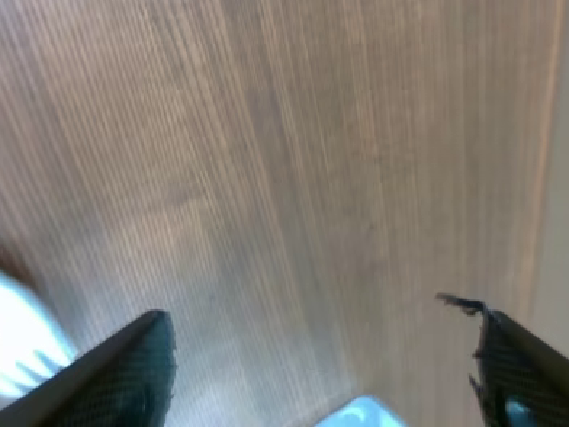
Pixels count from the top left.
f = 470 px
Q: What distance lies between the fork and the tips of the gripper? (in m)
A: 0.145 m in a straight line.
